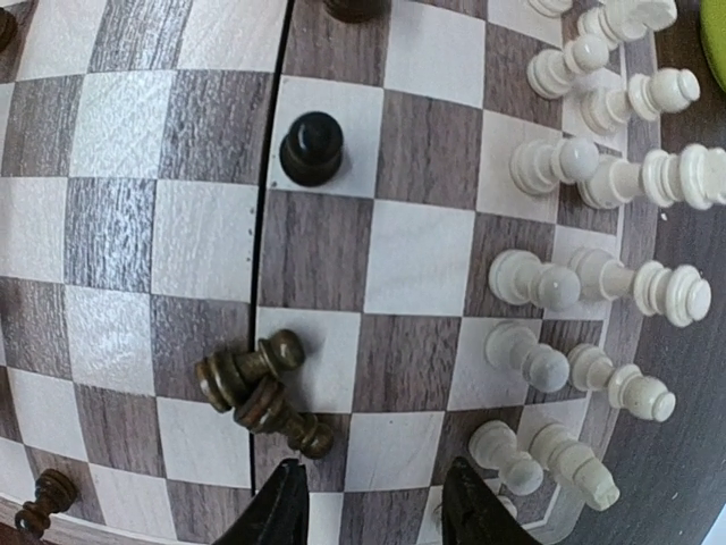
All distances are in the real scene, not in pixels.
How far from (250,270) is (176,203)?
2.7cm

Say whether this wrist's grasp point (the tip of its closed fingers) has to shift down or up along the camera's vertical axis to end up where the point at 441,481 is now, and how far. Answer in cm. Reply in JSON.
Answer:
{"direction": "down", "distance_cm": 1.8}

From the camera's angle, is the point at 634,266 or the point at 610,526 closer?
the point at 634,266

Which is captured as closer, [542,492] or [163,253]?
[163,253]

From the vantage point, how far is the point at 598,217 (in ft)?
0.379

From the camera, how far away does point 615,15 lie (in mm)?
88

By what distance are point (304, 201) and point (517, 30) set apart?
3.46 inches

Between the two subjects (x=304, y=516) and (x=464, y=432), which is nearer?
(x=304, y=516)

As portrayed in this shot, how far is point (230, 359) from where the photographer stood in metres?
0.090

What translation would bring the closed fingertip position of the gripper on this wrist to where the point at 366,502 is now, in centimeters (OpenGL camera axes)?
(-0.2, -2.3, -2.1)

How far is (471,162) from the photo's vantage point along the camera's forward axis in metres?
0.104

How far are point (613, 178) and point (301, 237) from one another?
93mm

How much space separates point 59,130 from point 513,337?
0.478 ft

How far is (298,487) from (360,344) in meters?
0.042

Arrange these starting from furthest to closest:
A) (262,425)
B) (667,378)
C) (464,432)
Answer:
(667,378)
(464,432)
(262,425)

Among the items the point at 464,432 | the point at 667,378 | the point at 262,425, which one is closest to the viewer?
the point at 262,425

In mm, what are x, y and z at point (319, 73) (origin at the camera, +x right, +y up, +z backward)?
(-13, 52, -93)

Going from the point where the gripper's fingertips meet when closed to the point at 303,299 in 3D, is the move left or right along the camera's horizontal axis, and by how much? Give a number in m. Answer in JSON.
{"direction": "left", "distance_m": 0.019}

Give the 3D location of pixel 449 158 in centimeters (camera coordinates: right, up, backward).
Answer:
(2.2, 3.1, -10.3)

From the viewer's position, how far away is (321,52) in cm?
9.2

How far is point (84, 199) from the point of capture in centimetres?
8.5

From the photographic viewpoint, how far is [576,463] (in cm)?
10.0

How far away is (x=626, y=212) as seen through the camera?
0.118 m

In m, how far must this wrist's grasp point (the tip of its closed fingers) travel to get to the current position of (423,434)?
0.026

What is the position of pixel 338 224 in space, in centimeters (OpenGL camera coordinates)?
(-0.8, 1.2, -9.9)

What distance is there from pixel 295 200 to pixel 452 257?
4.5cm

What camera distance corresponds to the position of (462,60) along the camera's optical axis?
99 millimetres
